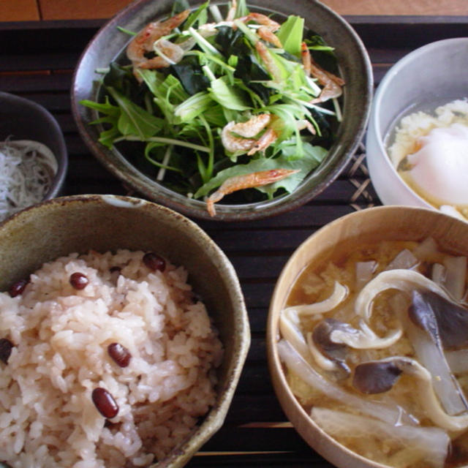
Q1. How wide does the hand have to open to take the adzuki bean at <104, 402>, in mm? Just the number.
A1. 7

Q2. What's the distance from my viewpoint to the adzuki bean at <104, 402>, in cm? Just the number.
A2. 28.6

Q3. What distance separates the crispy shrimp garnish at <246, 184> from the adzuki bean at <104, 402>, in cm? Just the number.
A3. 10.9

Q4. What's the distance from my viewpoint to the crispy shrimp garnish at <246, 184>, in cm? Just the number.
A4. 34.1

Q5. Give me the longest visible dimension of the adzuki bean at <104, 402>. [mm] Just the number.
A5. 12

